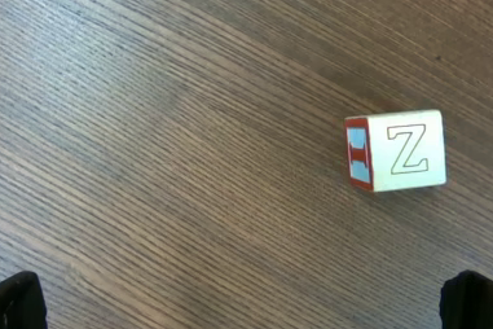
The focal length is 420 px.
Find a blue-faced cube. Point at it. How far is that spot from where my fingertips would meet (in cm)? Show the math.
Where the fingertips would meet: pixel (247, 295), depth ≈ 9.5 cm
Blue-faced cube: pixel (395, 139), depth ≈ 16.3 cm
Forward = object depth − fingertip depth = 16.3 − 9.5 = 6.8 cm
Right of the fingertips ≈ 5.7 cm
Down from the fingertips ≈ -3.6 cm
Total distance = √(forward² + right² + down²) = √(6.8² + 5.7² + (-3.6)²) = 9.6 cm
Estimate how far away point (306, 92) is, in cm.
19.0
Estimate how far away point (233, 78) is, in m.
0.187
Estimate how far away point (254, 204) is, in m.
0.190
